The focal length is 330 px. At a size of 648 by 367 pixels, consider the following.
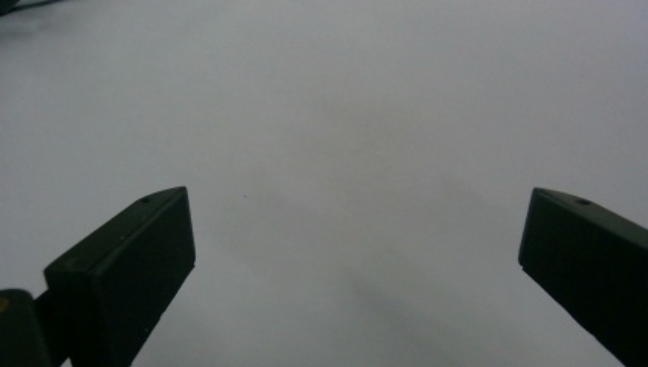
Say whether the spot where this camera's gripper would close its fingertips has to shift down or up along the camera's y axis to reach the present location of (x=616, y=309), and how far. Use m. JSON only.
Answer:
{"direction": "down", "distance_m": 0.019}

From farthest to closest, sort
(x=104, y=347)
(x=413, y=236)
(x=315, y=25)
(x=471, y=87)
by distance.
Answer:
(x=315, y=25) → (x=471, y=87) → (x=413, y=236) → (x=104, y=347)

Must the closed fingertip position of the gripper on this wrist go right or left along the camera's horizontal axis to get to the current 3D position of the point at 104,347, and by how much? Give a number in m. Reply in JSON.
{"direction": "left", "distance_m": 0.047}

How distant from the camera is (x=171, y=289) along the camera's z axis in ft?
0.26

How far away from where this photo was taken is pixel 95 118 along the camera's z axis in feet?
0.72

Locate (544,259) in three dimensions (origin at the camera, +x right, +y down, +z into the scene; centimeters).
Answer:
(5.6, 1.9, 8.4)

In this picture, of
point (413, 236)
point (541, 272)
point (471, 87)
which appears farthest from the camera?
point (471, 87)

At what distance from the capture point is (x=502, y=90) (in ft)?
0.70

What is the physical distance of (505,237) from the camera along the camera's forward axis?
0.558ft

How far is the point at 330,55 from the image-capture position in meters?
0.24

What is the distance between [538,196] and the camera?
0.08 m

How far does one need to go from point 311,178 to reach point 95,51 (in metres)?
0.20

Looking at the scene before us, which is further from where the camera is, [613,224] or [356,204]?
[356,204]

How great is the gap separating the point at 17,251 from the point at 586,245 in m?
0.25

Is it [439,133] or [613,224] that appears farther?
[439,133]

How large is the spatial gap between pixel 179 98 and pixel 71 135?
0.07 m

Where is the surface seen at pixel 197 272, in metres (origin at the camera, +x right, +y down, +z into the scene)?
(-0.063, 0.045, 0.167)

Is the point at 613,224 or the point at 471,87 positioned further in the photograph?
the point at 471,87

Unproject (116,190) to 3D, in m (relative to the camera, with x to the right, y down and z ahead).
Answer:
(-0.120, 0.004, 0.192)

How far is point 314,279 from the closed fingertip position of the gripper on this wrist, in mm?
67

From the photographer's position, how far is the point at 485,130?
201mm

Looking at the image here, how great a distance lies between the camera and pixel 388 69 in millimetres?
227

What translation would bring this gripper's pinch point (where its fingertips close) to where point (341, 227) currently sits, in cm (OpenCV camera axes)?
(0.1, 1.7, 6.4)

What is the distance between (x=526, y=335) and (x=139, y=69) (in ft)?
0.94

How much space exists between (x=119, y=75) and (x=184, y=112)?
2.60 inches

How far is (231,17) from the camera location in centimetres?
26.2

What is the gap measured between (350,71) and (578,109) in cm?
14.5
